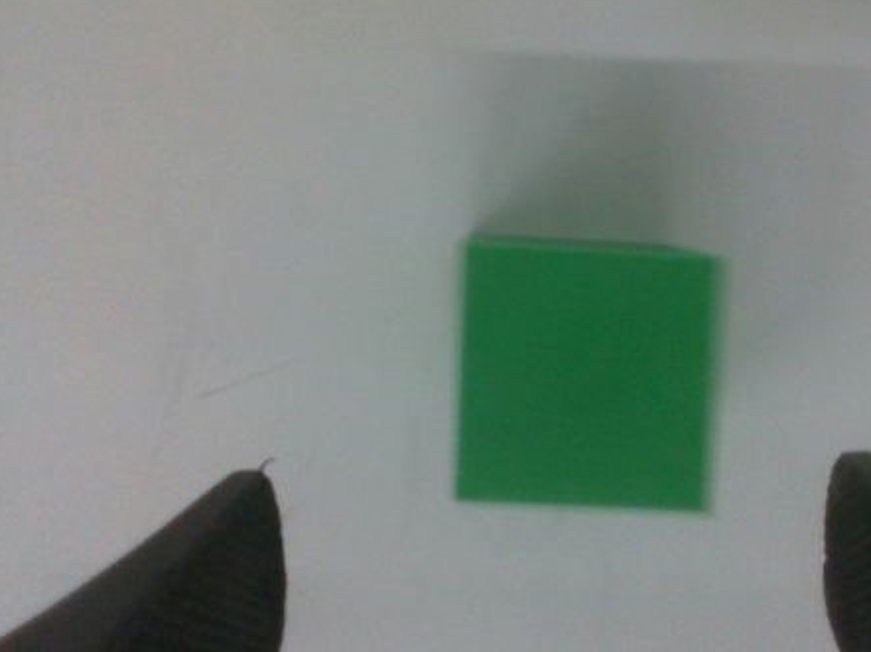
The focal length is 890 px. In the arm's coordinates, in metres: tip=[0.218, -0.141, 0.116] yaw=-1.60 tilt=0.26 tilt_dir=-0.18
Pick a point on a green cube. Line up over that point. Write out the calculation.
Green cube: pixel (586, 371)
Spot straight below the gripper: (545, 427)
Error right in the picture ≈ 0.009 m
Error up in the picture ≈ 0.010 m
Picture right, in the arm's axes = (cos(yaw), sin(yaw)) = (cos(-1.60), sin(-1.60)) = (-0.029, -1.000)
Picture up, in the arm's axes = (-sin(yaw), cos(yaw)) = (1.000, -0.029)
Move = error right · picture right + error up · picture up = 0.009 · (-0.029, -1.000) + 0.010 · (1.000, -0.029) = (0.010, -0.009) m
New position = tip + move = (0.218, -0.141) + (0.010, -0.009) = (0.228, -0.150) m
Length of the move = √(0.010² + (-0.009)²) = 0.013 m
Lined up to begin with (within 0.02 m)? 0.013 < 0.02, so yes
